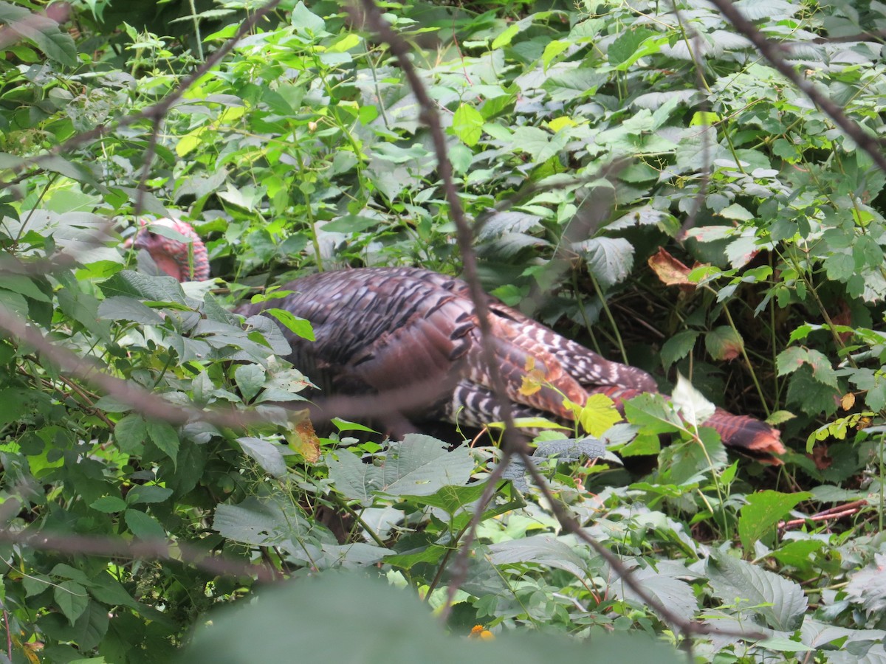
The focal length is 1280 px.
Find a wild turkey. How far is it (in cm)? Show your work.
Pixel: (435, 344)
Endpoints: (138, 246), (780, 445)
Apparent size = √((780 − 138)² + (445 − 246)²) = 672 px
Physical size ≈ 92.0 cm
Distance from the camera = focal length × physical size / apparent size = 1280 × 92.0 / 672 = 175.2 cm
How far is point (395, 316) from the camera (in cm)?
174.9
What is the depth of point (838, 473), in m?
1.699
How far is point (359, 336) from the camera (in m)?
1.746
